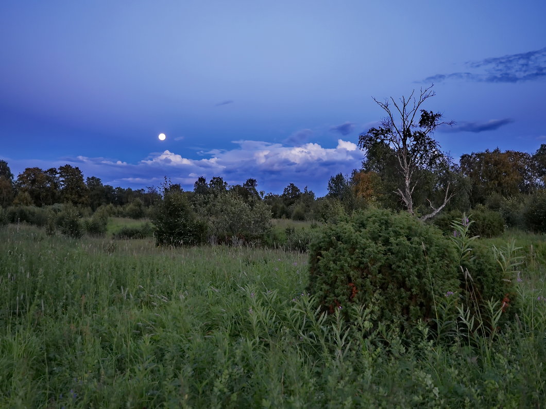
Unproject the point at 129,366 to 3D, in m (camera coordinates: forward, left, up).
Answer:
(3.03, 1.21, -1.36)

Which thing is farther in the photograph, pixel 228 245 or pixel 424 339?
pixel 228 245

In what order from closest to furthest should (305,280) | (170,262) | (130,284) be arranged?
(305,280), (130,284), (170,262)

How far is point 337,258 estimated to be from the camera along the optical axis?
369cm

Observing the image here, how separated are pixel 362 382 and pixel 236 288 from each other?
150 inches

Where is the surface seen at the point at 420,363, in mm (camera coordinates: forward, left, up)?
(2788, -1151, -1242)

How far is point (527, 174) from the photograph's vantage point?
45687 millimetres

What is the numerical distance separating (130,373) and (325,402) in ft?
5.41

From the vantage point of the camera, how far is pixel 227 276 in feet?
20.6

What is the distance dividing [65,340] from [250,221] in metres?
14.1

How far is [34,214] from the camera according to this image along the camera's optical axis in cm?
2757

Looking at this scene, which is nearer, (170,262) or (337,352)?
(337,352)

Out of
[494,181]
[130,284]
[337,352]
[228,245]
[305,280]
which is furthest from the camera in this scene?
[494,181]

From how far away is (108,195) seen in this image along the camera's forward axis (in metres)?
52.2

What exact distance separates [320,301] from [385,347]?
735 millimetres

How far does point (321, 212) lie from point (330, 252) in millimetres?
20478

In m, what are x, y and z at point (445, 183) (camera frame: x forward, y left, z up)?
(25.44, -12.26, 1.49)

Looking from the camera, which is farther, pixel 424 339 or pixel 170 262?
pixel 170 262

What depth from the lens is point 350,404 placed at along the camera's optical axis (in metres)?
1.75

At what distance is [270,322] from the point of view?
11.3 feet

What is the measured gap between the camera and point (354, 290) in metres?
3.47

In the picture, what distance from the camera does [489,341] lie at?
334 cm

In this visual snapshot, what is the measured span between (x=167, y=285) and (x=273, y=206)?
3350 cm
